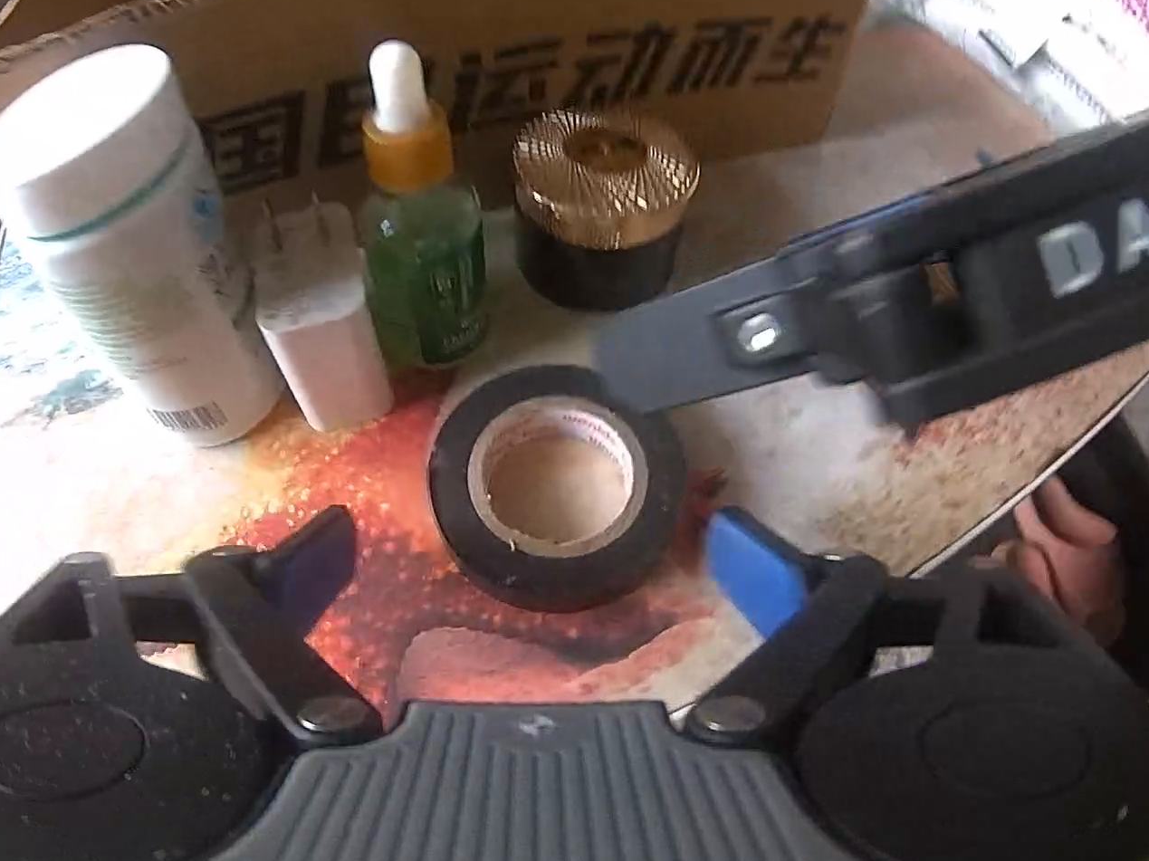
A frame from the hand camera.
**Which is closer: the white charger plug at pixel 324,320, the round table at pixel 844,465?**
The white charger plug.

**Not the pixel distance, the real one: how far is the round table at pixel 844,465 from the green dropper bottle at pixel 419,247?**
14.2 cm.

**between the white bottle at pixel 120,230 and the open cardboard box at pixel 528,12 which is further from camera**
The open cardboard box.

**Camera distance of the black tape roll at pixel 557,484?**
18.2 cm.

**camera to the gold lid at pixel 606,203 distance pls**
19.3 cm.

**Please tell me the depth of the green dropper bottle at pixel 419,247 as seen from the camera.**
17.1 cm.

